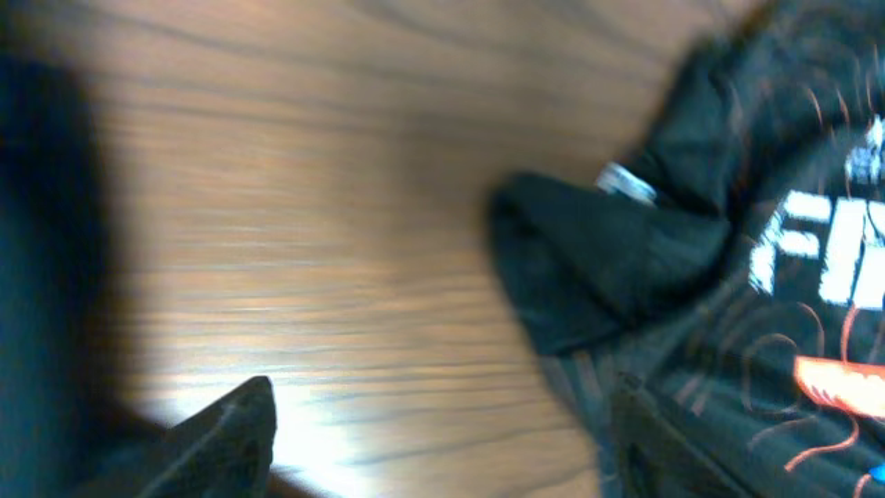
Q1. Check the distance from my fingertips to the fabric at (x=696, y=296).
A1. 17.7 cm.

